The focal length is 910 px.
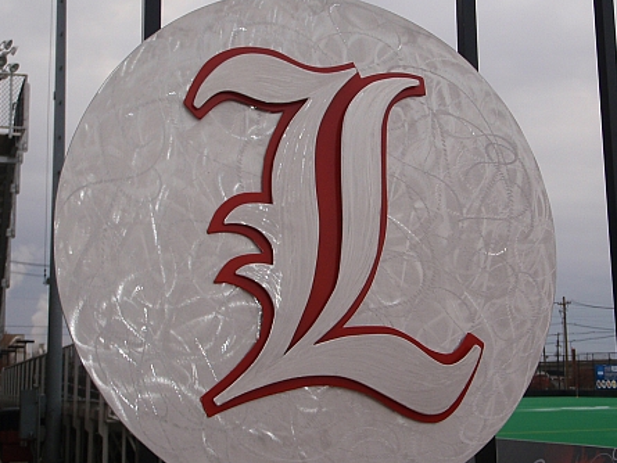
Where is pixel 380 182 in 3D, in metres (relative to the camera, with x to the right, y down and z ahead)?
(0.22, -0.15, 2.71)

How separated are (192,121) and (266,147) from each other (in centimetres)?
22

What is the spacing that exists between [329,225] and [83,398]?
12972 mm

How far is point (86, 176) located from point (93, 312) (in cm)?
37

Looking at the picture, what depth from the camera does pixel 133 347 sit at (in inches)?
96.9

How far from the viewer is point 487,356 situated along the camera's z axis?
9.24 feet

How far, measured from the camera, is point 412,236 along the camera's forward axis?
9.06ft

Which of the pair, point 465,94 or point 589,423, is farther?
point 589,423

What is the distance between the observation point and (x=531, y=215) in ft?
9.62

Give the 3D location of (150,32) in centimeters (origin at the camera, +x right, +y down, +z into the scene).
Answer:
(-46, -58, 266)

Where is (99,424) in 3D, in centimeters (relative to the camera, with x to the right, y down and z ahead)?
(-281, 260, 1235)

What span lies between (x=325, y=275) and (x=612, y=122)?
50.5 inches

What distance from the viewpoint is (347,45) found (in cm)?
276

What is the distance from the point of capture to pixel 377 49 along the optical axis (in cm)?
279

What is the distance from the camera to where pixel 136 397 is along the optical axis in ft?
8.03

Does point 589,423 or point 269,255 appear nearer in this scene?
point 269,255

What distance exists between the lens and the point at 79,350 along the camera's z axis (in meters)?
2.41

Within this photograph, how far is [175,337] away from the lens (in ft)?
8.16

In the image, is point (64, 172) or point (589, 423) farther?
point (589, 423)

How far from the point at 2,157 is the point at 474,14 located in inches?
437

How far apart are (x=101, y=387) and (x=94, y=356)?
0.27ft
